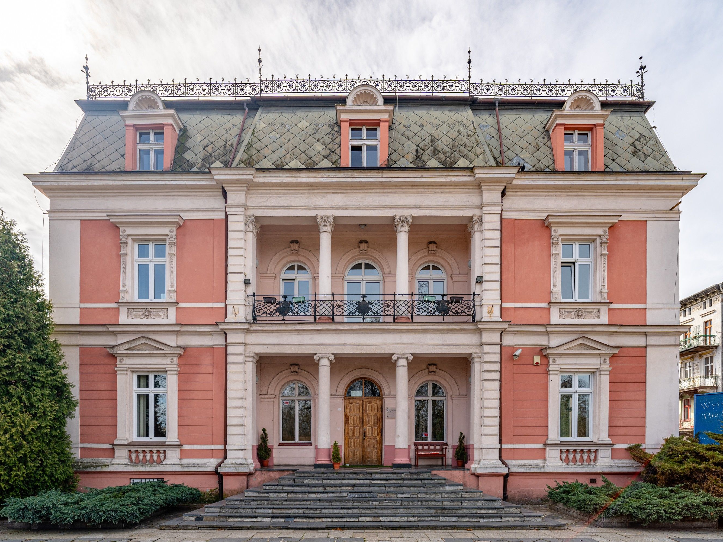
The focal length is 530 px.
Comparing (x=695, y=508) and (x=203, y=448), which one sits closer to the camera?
(x=695, y=508)

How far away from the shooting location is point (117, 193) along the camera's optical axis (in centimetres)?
1567

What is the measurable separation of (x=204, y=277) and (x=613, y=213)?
479 inches

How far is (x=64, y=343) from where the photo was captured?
15324 mm

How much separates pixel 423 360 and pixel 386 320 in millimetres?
1989

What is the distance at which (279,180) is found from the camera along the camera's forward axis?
50.8 feet

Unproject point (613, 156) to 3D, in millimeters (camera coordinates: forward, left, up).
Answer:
(16464, -7679, 3493)

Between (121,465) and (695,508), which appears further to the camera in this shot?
(121,465)

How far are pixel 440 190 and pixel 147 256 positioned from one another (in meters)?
8.95

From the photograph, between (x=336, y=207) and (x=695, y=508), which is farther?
(x=336, y=207)

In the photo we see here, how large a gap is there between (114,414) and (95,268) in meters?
4.31

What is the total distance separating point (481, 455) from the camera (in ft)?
49.0

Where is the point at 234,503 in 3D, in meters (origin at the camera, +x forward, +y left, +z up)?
(12.91, 3.10, -5.67)

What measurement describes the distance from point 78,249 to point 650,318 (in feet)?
55.6

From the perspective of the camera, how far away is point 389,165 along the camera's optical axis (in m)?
15.9

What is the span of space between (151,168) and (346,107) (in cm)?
629

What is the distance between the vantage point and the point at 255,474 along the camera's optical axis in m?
14.9

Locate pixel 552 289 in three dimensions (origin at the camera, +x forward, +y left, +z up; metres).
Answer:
(15.68, -5.58, -0.53)

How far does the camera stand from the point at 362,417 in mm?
16897

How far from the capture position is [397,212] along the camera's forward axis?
51.5ft

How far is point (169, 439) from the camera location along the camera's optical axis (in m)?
15.0
